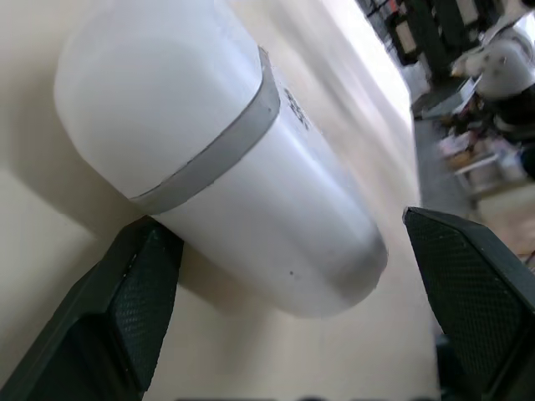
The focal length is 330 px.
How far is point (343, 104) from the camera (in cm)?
25.1
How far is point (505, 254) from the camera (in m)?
0.065
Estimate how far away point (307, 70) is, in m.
0.223
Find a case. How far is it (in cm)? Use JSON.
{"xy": [226, 168], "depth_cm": 6.6}
